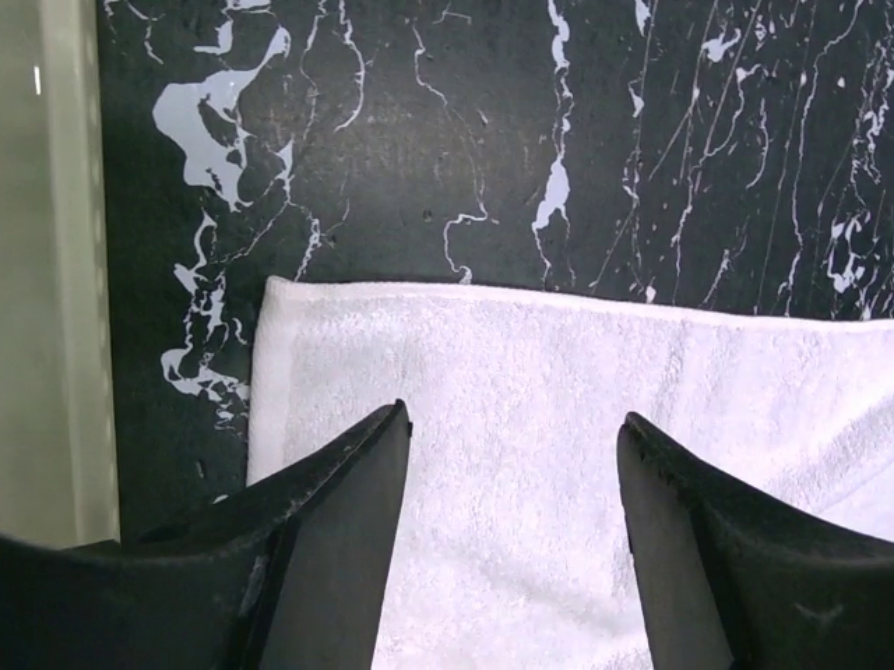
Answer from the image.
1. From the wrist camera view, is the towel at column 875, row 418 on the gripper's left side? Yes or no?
no
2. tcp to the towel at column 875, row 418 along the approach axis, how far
4.9 inches
